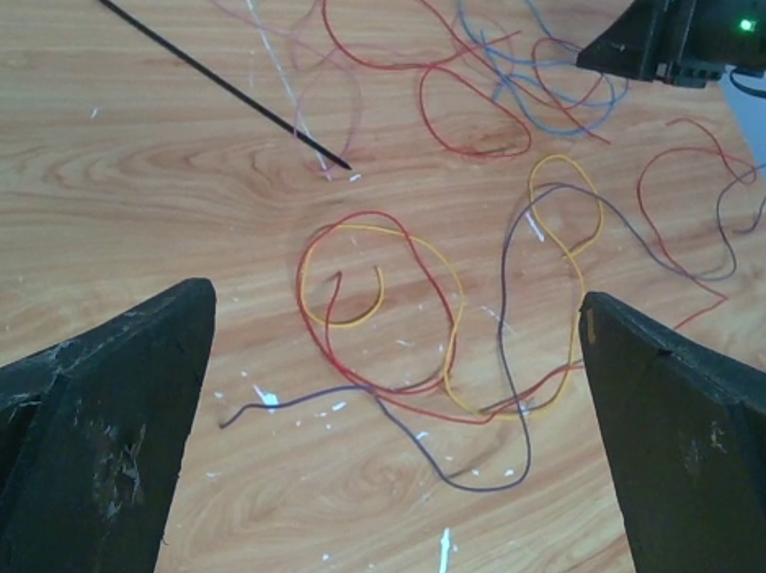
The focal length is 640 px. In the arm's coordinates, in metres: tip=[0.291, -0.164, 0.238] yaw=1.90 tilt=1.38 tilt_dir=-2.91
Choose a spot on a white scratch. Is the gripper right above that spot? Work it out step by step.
White scratch: pixel (446, 544)
Spot straight below the gripper: (197, 432)
Gap right in the picture ~ 0.153 m
Gap up in the picture ~ -0.048 m
Picture right, in the arm's axes = (cos(yaw), sin(yaw)) = (cos(1.90), sin(1.90)) = (-0.323, 0.946)
Picture up, in the arm's axes = (-sin(yaw), cos(yaw)) = (-0.946, -0.323)
Move = gap right * picture right + gap up * picture up = 0.153 * (-0.323, 0.946) + (-0.048) * (-0.946, -0.323) = (-0.004, 0.160) m
Goal = tip + move = (0.291, -0.164) + (-0.004, 0.160) = (0.287, -0.004) m
Distance to move = sqrt((-0.004)**2 + 0.160**2) = 0.160 m
Lined up (within 0.02 m)? 0.160 >= 0.02, so no
